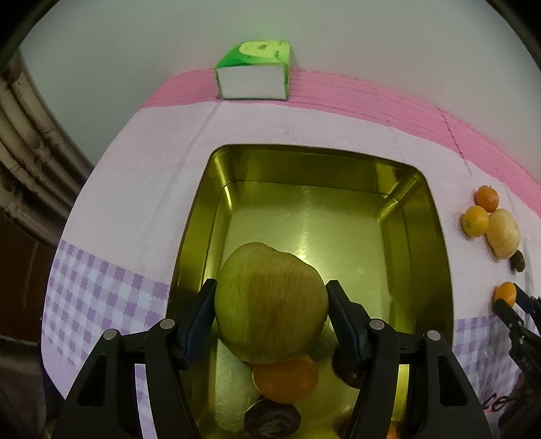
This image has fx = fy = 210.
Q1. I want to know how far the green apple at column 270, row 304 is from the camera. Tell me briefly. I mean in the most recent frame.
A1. Roughly 8.5 centimeters.

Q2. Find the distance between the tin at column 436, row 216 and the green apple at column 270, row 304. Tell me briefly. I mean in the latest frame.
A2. The distance is about 13.2 centimeters.

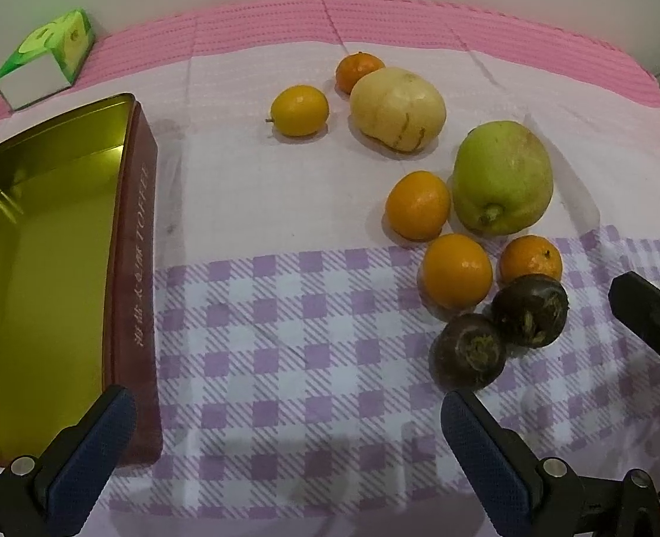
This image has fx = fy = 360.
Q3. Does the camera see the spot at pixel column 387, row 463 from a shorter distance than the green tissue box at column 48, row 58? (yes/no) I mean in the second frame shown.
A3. Yes

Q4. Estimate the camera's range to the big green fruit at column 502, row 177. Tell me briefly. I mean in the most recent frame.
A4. 16.6 centimeters from the camera.

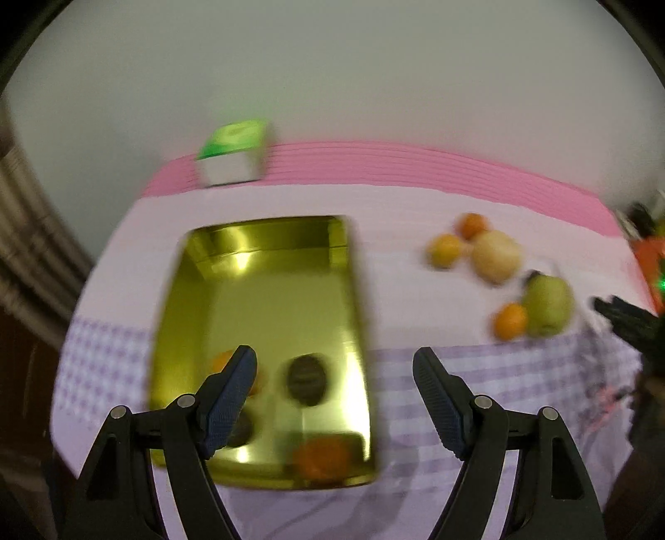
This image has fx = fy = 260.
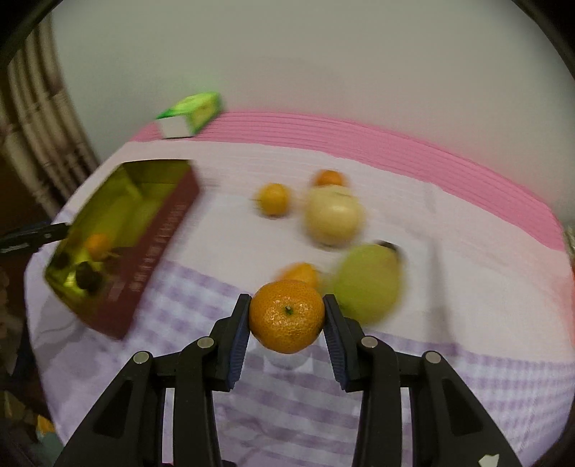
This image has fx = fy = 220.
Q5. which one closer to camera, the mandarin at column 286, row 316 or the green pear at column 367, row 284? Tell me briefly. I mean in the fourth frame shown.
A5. I'd say the mandarin.

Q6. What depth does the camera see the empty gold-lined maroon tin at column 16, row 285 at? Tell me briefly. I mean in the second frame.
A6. About 17.8 centimeters from the camera.

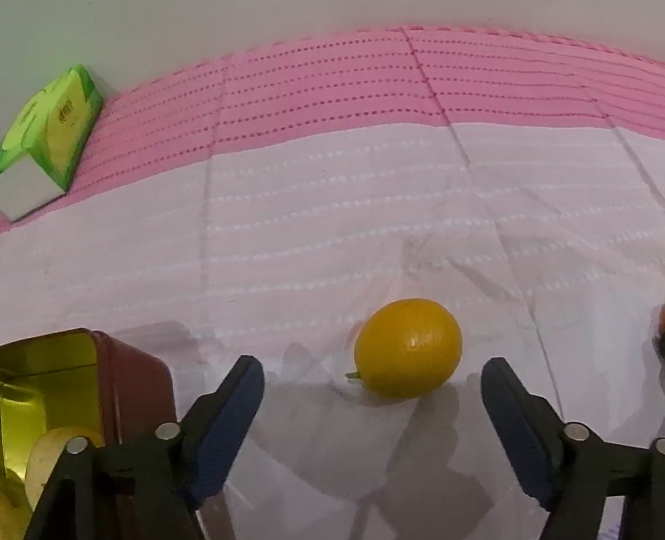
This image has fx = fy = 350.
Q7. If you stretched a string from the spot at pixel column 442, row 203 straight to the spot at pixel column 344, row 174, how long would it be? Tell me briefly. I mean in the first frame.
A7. Somewhere around 13.6 centimeters.

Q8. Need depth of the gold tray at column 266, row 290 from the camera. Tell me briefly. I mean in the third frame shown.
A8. The camera is 25.2 centimeters from the gold tray at column 266, row 290.

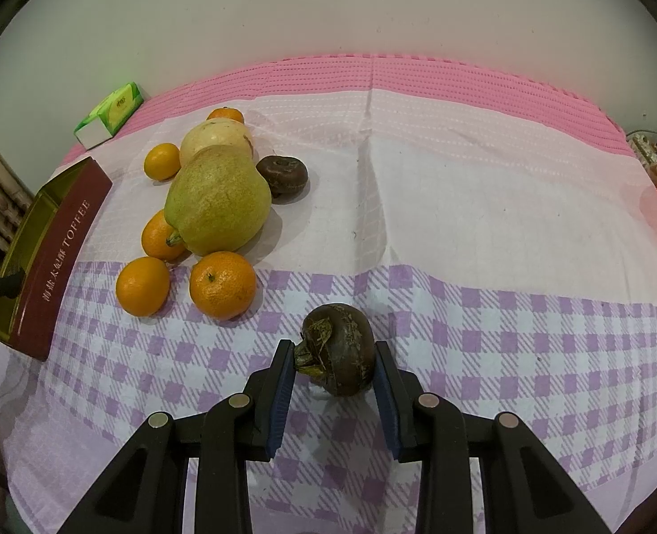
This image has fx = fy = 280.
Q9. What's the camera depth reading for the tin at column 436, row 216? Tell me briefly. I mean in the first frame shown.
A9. It's roughly 11.7 centimeters from the lens.

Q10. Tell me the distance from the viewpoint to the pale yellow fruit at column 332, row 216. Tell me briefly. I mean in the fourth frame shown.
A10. Somewhere near 19.9 centimeters.

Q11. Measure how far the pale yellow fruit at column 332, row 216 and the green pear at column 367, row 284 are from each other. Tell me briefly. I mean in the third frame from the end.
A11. Approximately 8.0 centimeters.

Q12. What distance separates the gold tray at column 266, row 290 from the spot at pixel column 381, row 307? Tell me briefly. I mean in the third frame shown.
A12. My estimate is 11.6 centimeters.

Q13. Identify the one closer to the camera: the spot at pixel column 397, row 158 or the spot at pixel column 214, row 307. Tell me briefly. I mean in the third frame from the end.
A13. Should be the spot at pixel column 214, row 307.

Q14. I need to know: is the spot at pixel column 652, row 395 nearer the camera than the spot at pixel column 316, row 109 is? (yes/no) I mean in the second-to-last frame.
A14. Yes

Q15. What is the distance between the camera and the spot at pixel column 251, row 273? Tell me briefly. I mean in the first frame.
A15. Its depth is about 9.1 centimeters.

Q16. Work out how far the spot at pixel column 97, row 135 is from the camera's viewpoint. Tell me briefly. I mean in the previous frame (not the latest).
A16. About 25.0 centimeters.

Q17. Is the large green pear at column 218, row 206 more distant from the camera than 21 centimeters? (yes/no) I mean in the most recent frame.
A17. No

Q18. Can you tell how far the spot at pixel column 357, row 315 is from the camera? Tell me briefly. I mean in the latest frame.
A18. Approximately 10.7 centimeters.

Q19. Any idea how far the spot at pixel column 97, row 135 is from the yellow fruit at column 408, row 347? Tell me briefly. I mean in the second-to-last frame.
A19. The distance is about 32.3 centimeters.

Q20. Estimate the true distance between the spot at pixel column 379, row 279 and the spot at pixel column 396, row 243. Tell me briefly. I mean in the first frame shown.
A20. Roughly 3.8 centimeters in a straight line.

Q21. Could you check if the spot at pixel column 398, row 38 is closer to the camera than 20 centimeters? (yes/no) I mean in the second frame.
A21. No

